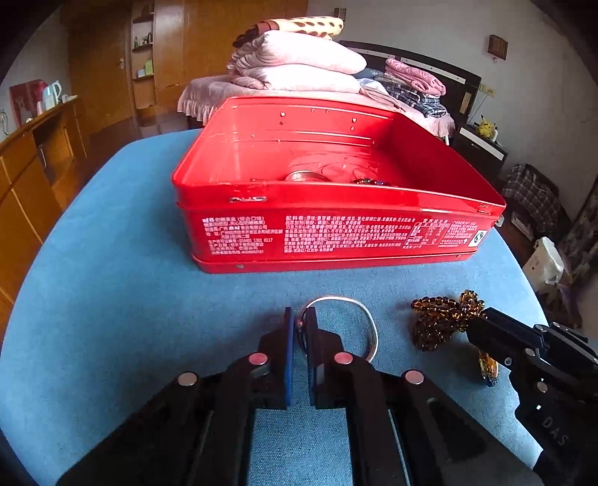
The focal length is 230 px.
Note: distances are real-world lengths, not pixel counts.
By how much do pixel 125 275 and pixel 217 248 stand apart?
0.276 feet

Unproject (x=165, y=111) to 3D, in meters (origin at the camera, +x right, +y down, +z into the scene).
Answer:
(-1.810, -1.934, 2.268)

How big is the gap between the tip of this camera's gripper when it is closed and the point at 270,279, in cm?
3.1

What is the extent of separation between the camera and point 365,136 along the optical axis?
0.990 ft

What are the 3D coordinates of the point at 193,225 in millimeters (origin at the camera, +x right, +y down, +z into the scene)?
(-56, -15, 113)

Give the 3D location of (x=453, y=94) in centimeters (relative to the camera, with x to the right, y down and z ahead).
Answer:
(153.3, -159.3, 146.9)

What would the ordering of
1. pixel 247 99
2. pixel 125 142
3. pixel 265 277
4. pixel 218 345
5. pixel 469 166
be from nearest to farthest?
pixel 218 345
pixel 265 277
pixel 469 166
pixel 247 99
pixel 125 142

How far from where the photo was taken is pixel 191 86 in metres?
1.375

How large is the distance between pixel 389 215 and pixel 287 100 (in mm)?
231

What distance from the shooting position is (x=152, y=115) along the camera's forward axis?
2191 mm

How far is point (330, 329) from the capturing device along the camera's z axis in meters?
0.128

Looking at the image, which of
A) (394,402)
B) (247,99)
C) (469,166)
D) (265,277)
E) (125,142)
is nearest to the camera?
(394,402)

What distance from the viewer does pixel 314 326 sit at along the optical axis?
3.92 inches

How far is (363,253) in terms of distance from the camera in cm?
14.7

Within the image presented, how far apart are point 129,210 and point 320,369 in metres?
0.223

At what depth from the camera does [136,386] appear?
0.089 meters

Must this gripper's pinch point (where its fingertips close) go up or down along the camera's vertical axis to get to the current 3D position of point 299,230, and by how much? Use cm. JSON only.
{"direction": "up", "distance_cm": 4.8}

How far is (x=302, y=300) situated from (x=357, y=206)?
0.065 m

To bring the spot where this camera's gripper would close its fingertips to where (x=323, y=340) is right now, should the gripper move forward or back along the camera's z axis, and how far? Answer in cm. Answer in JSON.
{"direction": "back", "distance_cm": 4.2}

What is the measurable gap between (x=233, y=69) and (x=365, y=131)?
1.182 m

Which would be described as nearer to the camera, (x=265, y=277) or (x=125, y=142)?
(x=265, y=277)

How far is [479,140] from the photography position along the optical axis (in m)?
1.303

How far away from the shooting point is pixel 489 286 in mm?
160

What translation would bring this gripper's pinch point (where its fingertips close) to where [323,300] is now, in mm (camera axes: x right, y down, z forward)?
(15, -6, 10)

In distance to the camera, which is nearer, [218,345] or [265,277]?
[218,345]

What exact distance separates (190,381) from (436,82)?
1912 millimetres

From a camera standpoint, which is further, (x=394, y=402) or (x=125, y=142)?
(x=125, y=142)
